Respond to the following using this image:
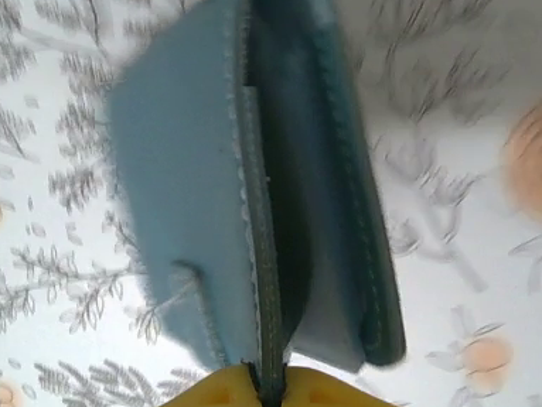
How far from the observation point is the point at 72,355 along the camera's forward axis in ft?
0.669

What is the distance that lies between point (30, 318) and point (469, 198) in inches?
6.27

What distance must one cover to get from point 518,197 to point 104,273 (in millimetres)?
138

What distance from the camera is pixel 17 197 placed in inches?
7.61

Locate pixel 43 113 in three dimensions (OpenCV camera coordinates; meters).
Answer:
(-0.077, -0.030, 0.185)

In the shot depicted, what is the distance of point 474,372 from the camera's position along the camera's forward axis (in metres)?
0.178

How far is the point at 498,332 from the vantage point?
0.174 meters

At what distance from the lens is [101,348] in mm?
201

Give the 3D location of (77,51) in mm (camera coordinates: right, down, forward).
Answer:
(-63, -50, 178)

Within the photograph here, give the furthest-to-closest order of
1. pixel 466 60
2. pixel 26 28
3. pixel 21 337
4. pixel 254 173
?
1. pixel 21 337
2. pixel 26 28
3. pixel 466 60
4. pixel 254 173

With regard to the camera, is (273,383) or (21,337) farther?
(21,337)

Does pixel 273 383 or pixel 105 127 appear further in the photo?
pixel 105 127

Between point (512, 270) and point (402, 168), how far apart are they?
1.80 inches

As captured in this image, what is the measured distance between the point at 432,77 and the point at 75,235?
12.9 centimetres

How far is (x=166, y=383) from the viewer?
0.199 meters

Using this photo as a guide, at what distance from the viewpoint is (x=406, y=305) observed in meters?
0.177

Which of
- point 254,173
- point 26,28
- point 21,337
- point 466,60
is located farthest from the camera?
point 21,337

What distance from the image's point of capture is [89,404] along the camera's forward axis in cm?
20.7

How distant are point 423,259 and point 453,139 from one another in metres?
0.038

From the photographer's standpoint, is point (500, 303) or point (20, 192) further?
point (20, 192)

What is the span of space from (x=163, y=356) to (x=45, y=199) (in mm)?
69

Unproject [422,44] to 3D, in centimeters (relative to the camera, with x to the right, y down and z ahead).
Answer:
(4.4, -4.6, 15.9)

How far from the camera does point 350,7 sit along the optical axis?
0.160 meters
